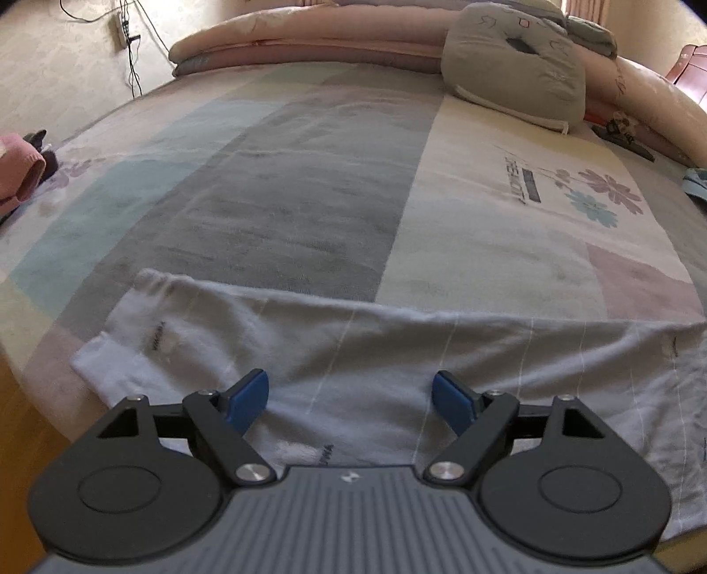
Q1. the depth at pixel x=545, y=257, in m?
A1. 0.23 m.

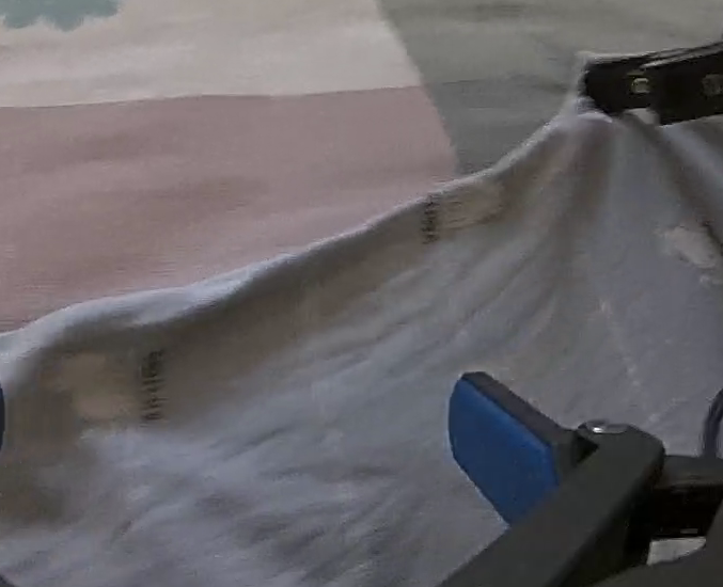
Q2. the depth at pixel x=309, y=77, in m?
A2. 0.27 m.

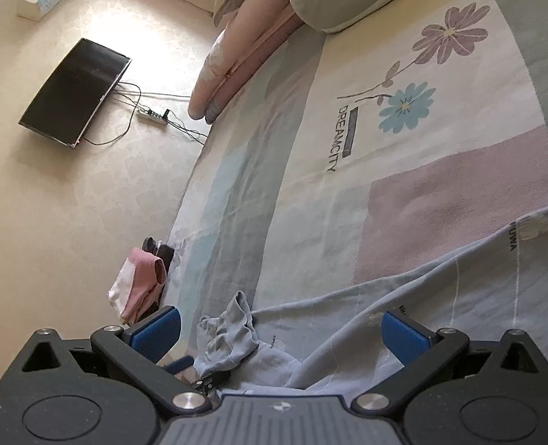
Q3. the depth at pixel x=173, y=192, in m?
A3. 1.79 m.

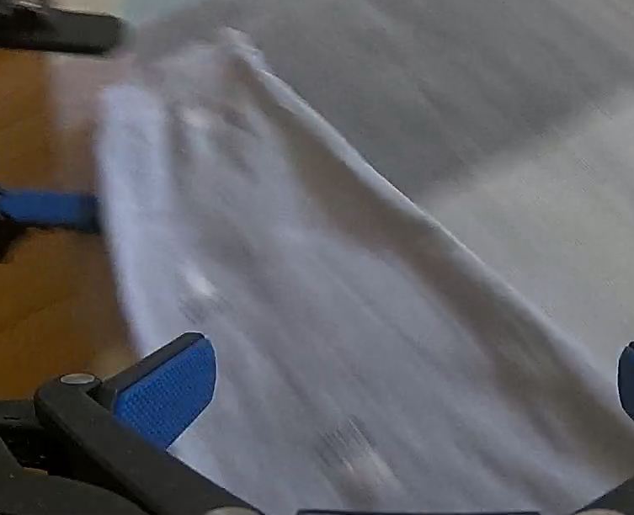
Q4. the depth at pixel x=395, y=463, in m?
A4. 0.19 m.

